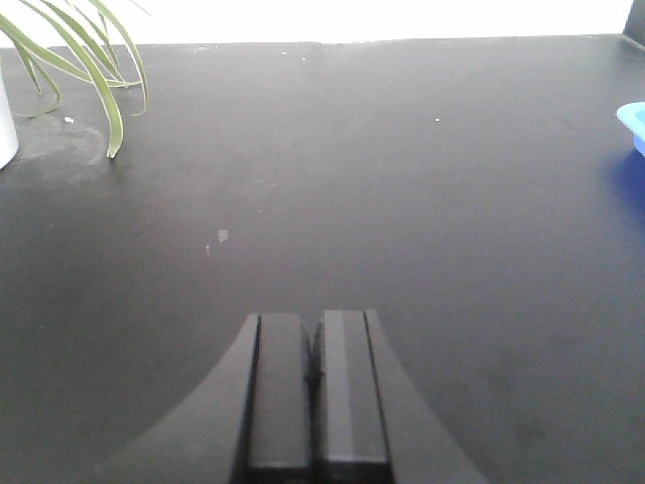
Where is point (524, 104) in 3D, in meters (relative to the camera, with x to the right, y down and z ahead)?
(0.235, -0.131, 0.558)

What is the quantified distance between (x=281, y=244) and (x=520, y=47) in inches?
21.45

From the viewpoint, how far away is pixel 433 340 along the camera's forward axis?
0.29 m

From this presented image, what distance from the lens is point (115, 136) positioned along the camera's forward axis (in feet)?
1.60

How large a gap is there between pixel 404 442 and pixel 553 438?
20.0 cm

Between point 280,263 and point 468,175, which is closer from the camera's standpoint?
point 280,263

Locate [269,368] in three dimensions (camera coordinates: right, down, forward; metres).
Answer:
(-0.009, 0.029, 0.098)

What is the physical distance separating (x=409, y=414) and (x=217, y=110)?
522 mm

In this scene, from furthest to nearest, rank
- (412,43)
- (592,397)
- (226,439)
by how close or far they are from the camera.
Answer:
1. (412,43)
2. (592,397)
3. (226,439)

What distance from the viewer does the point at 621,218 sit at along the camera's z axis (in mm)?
381

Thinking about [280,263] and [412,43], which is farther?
[412,43]

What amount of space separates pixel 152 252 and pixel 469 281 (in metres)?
0.22

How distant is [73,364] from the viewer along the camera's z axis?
278 mm

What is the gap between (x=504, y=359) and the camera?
276 mm

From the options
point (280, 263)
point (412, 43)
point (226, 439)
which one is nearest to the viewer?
point (226, 439)

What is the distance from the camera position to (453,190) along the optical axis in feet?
1.37

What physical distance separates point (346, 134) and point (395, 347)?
0.897 ft

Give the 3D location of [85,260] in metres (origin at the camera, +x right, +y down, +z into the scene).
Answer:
(-0.161, 0.028, 0.352)

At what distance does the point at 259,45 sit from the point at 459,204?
18.76 inches

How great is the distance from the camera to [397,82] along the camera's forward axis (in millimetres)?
623

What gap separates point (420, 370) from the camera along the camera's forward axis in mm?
270

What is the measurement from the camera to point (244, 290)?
32.5cm
